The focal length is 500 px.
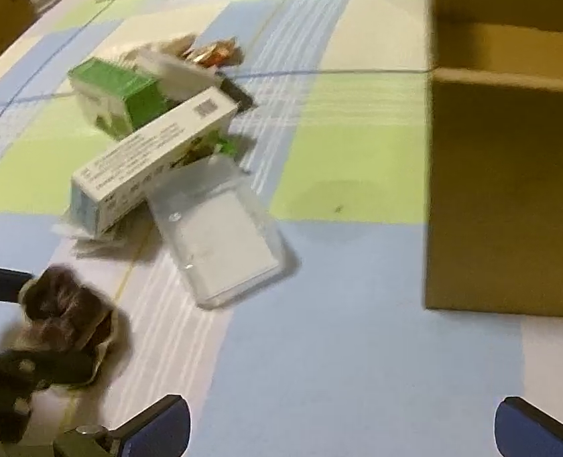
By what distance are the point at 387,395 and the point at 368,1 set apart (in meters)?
0.435

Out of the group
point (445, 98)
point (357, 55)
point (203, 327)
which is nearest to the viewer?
point (445, 98)

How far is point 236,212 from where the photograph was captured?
310mm

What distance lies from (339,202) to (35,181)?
10.31 inches

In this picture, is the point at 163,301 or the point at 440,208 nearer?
the point at 440,208

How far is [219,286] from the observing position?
27.4cm

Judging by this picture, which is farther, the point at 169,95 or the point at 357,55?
the point at 357,55

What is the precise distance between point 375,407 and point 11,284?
202 mm

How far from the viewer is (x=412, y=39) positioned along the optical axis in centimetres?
43.0

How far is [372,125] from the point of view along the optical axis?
13.83 inches

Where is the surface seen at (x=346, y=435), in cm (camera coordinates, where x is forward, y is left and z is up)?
(20.4, -2.7, -9.0)

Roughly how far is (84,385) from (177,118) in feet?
0.566

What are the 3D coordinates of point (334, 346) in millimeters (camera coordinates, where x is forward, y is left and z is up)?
(236, -25, -56)

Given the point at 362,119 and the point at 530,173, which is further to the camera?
the point at 362,119

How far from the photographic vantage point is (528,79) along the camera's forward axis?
141 millimetres

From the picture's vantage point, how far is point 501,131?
0.154 meters

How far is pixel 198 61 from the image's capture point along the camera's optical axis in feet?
1.437

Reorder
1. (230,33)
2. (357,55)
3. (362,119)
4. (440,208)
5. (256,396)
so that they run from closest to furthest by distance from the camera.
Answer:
(440,208)
(256,396)
(362,119)
(357,55)
(230,33)

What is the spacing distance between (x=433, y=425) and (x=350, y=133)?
0.215m

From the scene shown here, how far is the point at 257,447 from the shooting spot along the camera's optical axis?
8.19 inches

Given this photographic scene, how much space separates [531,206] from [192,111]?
0.738 feet

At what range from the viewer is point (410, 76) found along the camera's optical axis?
1.273ft

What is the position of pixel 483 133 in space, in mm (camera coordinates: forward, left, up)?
(157, -67, 33)
